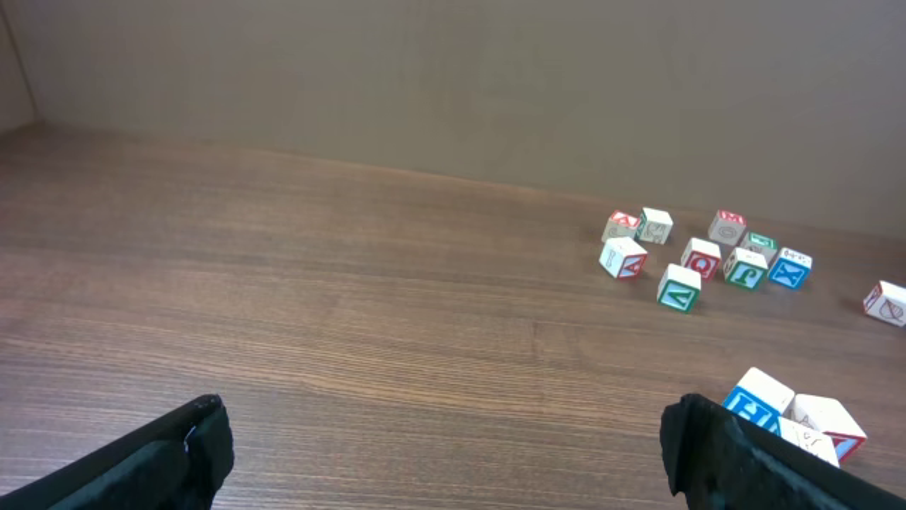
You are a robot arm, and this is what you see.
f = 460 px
Measured against the claw, the numbered cube at 759,398 lies right.
From the viewpoint of this photo, the numbered cube at 759,398 is 12.0 inches away.
